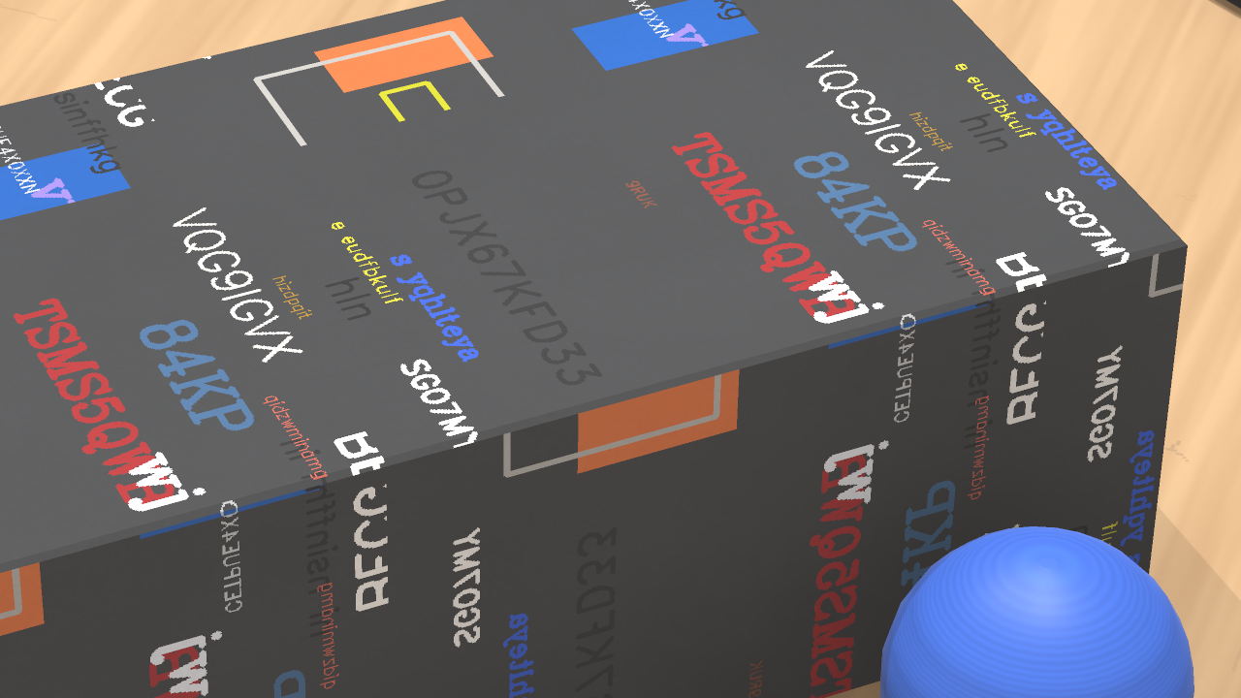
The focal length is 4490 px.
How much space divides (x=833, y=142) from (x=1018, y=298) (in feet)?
0.137

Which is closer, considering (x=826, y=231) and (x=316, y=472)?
(x=316, y=472)

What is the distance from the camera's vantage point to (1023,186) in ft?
2.069

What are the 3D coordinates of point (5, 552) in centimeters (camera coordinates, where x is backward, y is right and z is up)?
(-56.3, -7.7, -2.5)

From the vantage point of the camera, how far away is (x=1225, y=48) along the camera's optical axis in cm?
77.9

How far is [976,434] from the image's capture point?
625mm

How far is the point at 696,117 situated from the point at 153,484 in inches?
4.34

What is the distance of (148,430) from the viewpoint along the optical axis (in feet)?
1.914

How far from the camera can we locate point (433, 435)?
0.584 m

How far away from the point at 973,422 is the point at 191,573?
116mm

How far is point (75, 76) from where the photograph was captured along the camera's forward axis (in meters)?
0.766

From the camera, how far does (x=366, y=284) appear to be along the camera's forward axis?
2.000 feet

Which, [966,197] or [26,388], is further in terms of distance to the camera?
[966,197]

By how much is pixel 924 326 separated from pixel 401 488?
0.252 feet

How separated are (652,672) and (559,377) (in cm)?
5.2

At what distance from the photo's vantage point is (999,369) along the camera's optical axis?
619 mm

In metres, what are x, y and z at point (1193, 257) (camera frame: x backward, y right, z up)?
(-0.730, 0.093, 0.015)

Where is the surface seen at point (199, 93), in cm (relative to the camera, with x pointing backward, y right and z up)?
(-64.5, -6.0, 3.7)

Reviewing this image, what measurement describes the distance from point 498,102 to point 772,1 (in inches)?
1.91

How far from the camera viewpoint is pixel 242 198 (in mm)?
625
